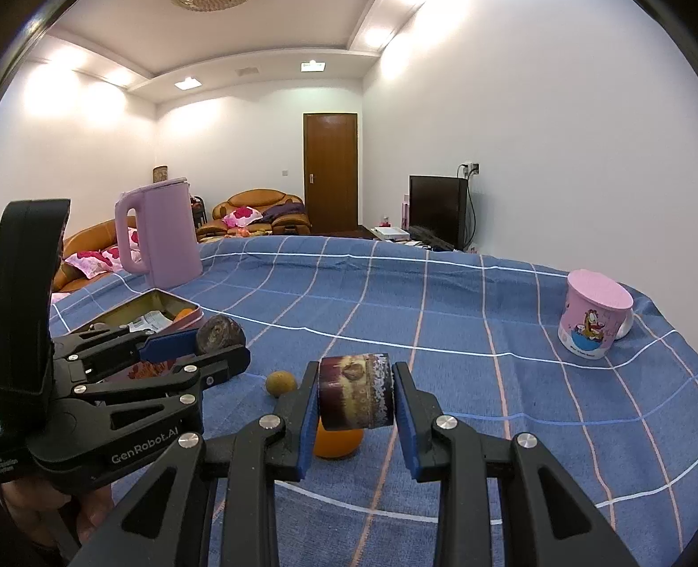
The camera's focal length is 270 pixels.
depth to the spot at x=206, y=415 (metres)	0.189
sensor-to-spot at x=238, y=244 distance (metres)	0.547
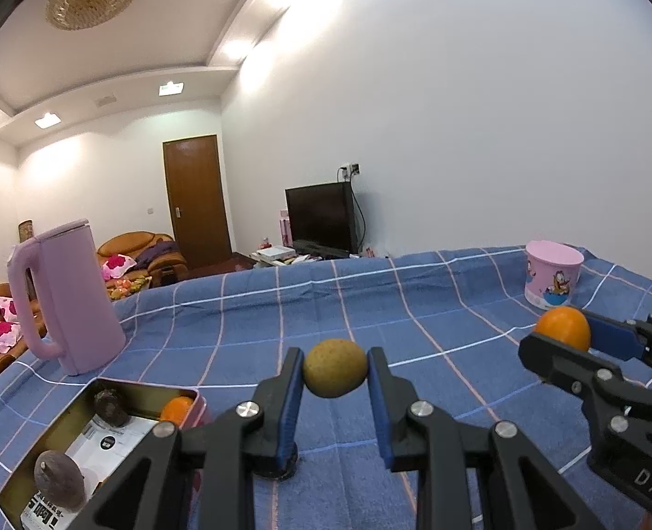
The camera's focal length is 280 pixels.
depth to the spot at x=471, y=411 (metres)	0.189
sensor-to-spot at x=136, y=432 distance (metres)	0.187
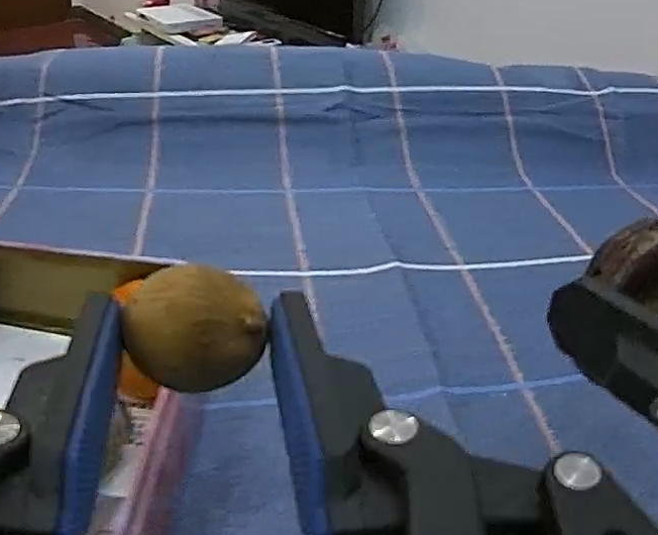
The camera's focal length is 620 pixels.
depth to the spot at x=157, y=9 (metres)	2.141
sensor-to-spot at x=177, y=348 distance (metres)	0.112
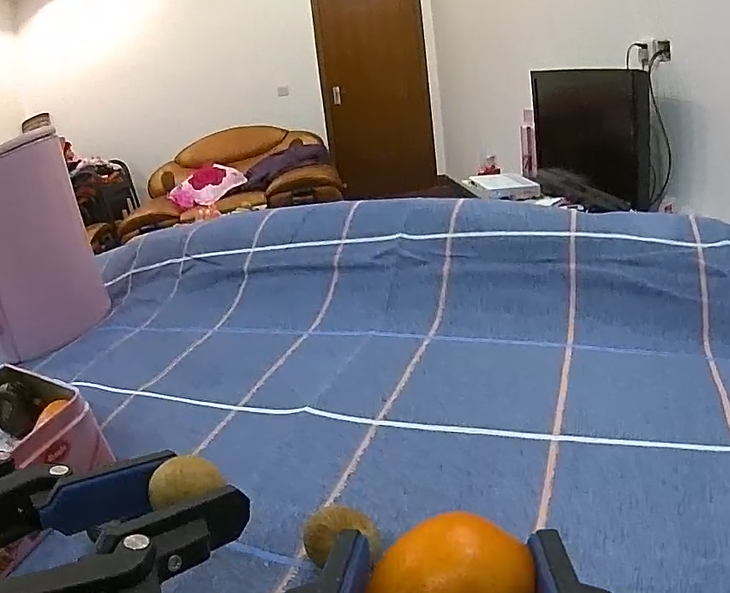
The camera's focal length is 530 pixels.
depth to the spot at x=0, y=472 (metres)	0.142
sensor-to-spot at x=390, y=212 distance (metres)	0.421
